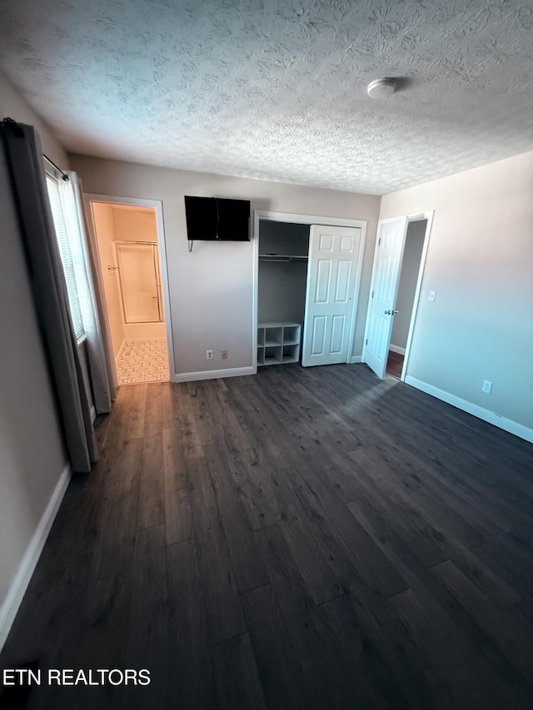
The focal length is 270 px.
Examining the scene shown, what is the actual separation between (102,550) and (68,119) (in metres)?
2.83

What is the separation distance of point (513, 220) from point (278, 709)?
3666mm

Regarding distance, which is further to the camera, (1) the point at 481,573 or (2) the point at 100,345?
(2) the point at 100,345

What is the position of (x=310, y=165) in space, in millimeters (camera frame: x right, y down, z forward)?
(442, -1920, 2777)

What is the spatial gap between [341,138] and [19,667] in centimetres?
344

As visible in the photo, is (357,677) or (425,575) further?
(425,575)

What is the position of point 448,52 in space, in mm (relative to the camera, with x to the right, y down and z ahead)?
(831, -1384, 1254)

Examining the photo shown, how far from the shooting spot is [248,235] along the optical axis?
3.30 meters

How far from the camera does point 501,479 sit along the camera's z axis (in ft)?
6.74

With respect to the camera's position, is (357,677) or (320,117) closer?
(357,677)

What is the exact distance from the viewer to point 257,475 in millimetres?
2043

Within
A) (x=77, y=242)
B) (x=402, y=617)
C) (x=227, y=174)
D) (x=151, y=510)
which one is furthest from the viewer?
(x=227, y=174)

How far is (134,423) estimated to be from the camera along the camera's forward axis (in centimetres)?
268

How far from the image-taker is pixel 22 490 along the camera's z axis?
53.5 inches

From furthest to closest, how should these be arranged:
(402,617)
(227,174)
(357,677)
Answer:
(227,174)
(402,617)
(357,677)

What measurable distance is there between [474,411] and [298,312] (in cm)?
278

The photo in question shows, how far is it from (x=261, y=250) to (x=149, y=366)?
8.14 ft

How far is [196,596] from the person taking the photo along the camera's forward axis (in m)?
1.27

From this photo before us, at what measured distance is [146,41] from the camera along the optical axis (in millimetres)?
1251

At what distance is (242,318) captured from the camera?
3705mm

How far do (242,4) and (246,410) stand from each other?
2.73 m

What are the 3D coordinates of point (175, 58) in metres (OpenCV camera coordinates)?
(-0.45, -1.47, 1.36)

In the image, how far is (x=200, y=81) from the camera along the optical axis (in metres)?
1.53
